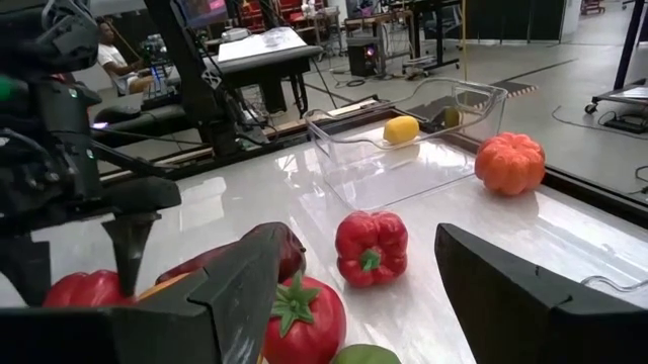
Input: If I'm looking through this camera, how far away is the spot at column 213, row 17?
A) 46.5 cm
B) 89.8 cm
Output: B) 89.8 cm
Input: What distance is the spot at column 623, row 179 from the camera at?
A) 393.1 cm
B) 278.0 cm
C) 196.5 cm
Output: C) 196.5 cm
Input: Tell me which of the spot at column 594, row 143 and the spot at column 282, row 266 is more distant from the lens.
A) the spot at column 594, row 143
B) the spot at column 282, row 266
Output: A) the spot at column 594, row 143
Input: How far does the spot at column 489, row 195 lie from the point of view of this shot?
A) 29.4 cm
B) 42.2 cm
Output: B) 42.2 cm
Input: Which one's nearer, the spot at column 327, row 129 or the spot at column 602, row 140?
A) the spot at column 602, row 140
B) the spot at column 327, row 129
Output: B) the spot at column 327, row 129
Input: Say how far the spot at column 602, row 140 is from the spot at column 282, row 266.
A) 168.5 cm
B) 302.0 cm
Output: B) 302.0 cm
